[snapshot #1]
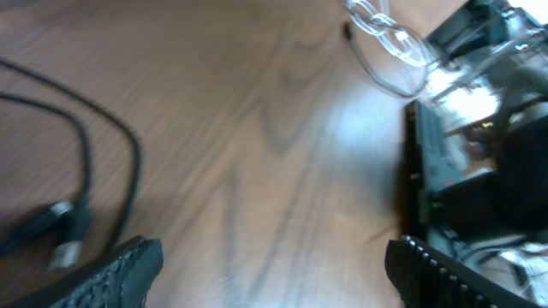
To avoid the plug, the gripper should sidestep right.
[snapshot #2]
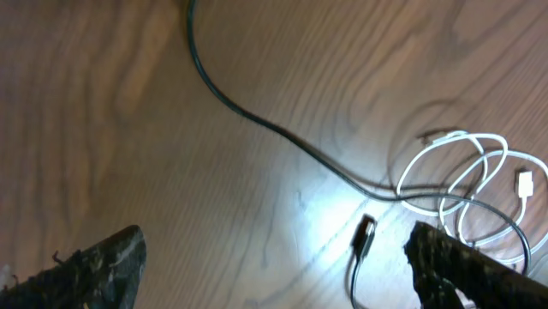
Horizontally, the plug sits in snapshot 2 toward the right.
